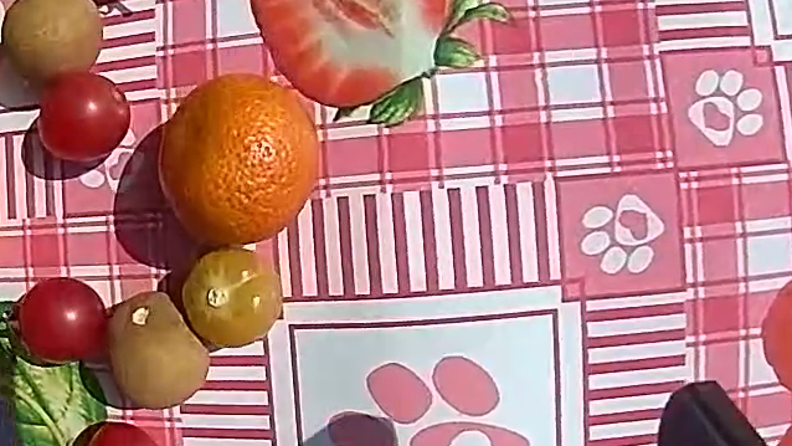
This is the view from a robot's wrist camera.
Based on real dimensions, which is larger, the tangerine at pixel (240, 145) or the kiwi at pixel (157, 358)?
Answer:
the tangerine
To get the kiwi at pixel (157, 358) to the tangerine at pixel (240, 145), which way does it have to go in the frame: down or up?
Answer:
up
